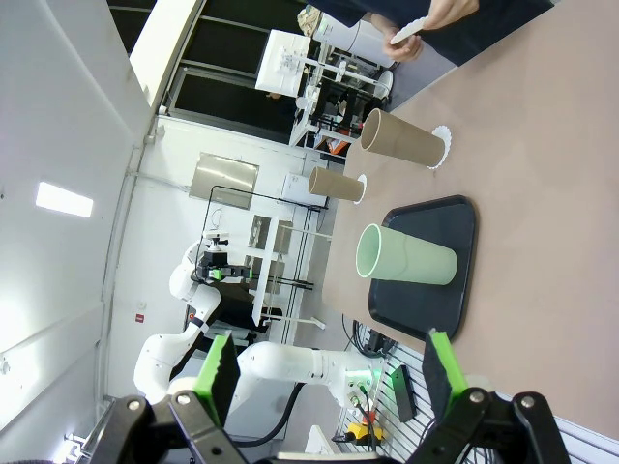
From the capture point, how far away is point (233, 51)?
458.9cm

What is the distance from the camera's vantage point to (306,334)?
4.057 meters

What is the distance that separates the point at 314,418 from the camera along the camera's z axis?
3302 millimetres

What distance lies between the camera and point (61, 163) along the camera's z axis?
218.5cm

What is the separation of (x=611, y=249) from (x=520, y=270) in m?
0.149

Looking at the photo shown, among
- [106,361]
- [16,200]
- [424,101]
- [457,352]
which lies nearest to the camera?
[457,352]

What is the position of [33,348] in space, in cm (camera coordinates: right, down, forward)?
(-211.2, 82.9, 195.3)

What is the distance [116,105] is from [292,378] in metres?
3.250

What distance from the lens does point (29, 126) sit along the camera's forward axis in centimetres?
160.1

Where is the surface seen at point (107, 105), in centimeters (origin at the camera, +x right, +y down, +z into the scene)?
(-194.0, -127.8, 276.7)

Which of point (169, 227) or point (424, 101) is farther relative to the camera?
point (169, 227)

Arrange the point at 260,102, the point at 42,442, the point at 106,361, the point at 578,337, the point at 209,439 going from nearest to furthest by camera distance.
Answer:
1. the point at 209,439
2. the point at 578,337
3. the point at 42,442
4. the point at 106,361
5. the point at 260,102

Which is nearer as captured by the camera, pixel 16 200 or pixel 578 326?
pixel 578 326

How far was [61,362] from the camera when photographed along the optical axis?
8.102ft

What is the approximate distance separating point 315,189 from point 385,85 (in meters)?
2.535

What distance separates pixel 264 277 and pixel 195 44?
3607mm

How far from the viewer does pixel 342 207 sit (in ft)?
3.954

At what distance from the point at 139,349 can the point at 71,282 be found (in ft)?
5.149

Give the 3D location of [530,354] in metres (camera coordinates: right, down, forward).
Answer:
(0.285, 0.149, 0.372)

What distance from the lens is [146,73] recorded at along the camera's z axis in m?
3.740

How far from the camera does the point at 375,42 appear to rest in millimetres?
2779

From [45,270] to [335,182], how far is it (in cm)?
249.3

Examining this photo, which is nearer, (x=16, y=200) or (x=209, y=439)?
(x=209, y=439)
